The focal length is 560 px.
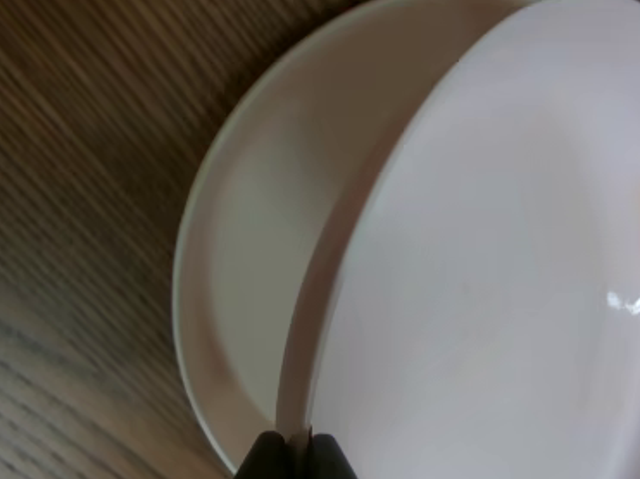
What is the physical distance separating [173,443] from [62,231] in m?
0.083

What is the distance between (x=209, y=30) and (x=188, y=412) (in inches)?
4.96

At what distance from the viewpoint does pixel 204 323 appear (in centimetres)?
18.0

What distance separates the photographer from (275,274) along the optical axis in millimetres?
185

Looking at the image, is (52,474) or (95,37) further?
(52,474)

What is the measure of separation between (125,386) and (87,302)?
0.032 meters

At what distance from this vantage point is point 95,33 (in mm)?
162

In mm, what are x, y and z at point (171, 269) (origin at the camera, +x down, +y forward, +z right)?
(10, 181, -49)

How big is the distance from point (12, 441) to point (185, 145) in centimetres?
11.4

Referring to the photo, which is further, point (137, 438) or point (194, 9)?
point (137, 438)

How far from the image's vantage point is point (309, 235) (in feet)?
0.602

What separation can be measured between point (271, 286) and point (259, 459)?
0.107 metres

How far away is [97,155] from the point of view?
6.62 inches

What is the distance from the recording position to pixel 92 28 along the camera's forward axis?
0.161 meters

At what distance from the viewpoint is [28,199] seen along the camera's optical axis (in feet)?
0.543

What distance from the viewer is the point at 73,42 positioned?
0.527 ft

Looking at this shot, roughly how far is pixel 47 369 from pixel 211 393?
54 millimetres

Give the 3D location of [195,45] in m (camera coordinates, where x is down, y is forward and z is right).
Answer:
(-0.058, 0.169, -0.038)

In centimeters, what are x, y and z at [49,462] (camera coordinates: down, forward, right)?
(7.6, 18.3, -9.2)

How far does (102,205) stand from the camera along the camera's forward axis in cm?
17.1
